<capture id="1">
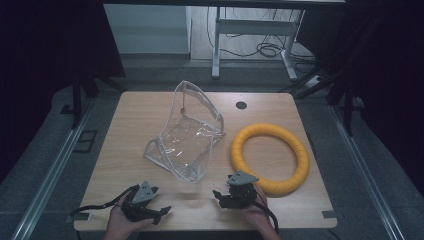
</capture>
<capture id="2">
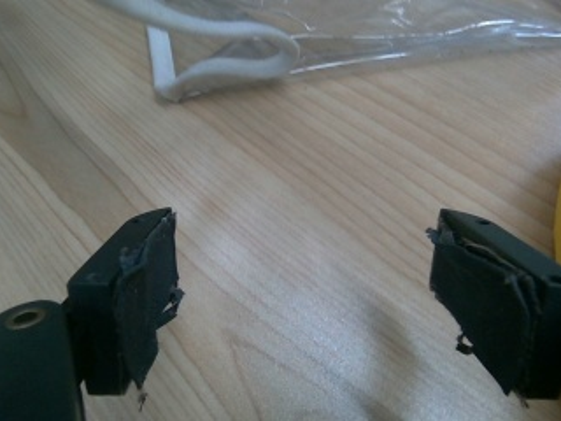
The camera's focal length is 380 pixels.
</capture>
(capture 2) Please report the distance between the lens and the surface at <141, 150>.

162 millimetres

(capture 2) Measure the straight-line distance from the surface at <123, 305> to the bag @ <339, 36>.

190 millimetres

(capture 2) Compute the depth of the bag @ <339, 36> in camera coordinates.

208 millimetres

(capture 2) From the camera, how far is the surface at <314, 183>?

153 millimetres

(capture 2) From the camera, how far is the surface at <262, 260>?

134 millimetres

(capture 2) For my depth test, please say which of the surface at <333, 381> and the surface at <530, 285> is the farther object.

The surface at <333, 381>

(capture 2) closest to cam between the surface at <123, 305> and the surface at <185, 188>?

The surface at <123, 305>

